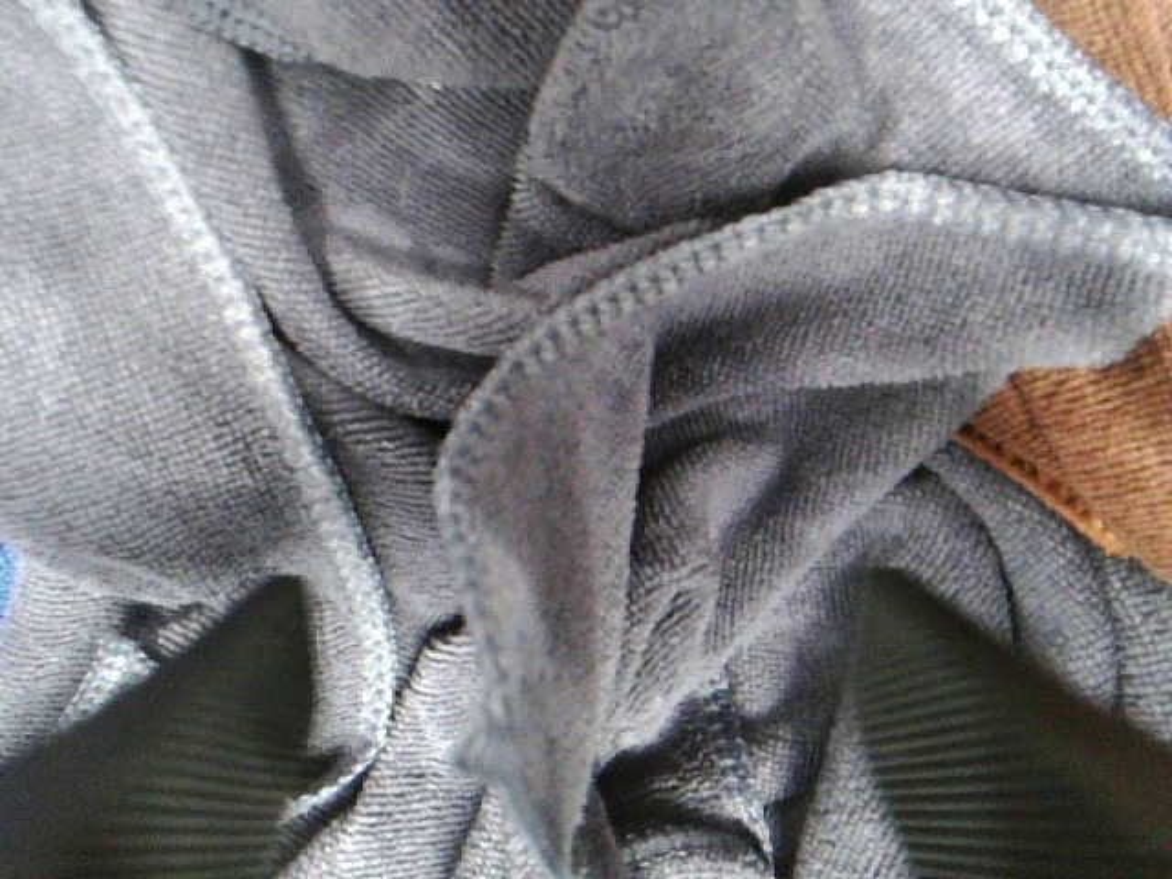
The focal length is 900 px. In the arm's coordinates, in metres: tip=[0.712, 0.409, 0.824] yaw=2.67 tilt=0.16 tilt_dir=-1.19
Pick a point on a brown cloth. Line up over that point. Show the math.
Brown cloth: at (1081, 434)
Going straight down, the gripper lands at: (584, 623)
Offset right in the picture ≈ 0.069 m
Offset up in the picture ≈ 0.025 m
Picture right, in the arm's axes = (cos(yaw), sin(yaw)) = (cos(2.67), sin(2.67)) = (-0.891, 0.454)
Picture up, in the arm's axes = (-sin(yaw), cos(yaw)) = (-0.454, -0.891)
Move = offset right × picture right + offset up × picture up = 0.069 × (-0.891, 0.454) + 0.025 × (-0.454, -0.891) = (-0.073, 0.009) m
New position = tip + move = (0.712, 0.409) + (-0.073, 0.009) = (0.639, 0.418) m
Length of the move = √((-0.073)² + 0.009²) = 0.074 m
Lined up before the move (within 0.02 m)? 0.074 ≥ 0.02, so no
